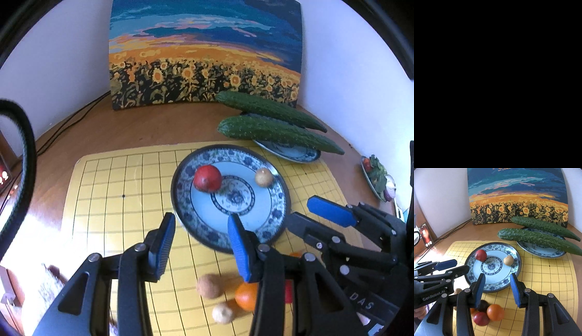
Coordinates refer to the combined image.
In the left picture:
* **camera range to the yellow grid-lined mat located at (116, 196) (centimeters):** 17.3
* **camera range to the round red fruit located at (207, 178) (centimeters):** 16.6
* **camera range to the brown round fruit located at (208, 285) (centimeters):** 10.9
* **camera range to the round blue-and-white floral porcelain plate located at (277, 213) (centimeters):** 17.3
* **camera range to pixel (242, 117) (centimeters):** 20.1
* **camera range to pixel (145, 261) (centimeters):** 7.2
